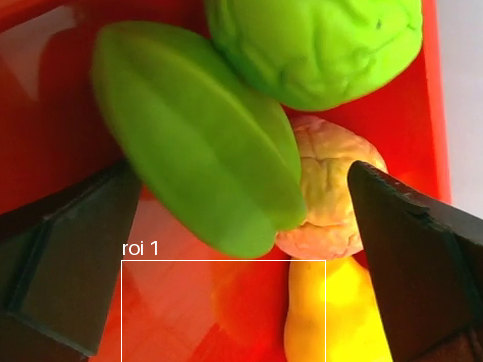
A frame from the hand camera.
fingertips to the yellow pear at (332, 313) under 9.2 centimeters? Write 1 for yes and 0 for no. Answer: 0
